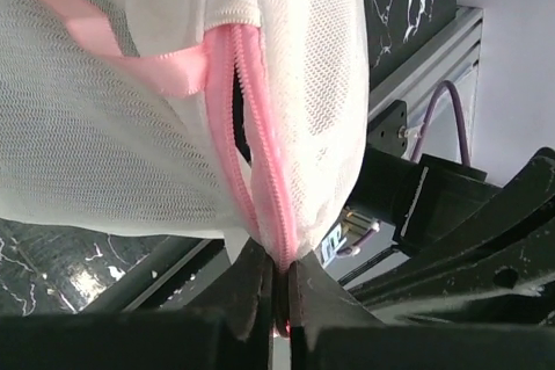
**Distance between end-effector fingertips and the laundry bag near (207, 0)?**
3.0 inches.

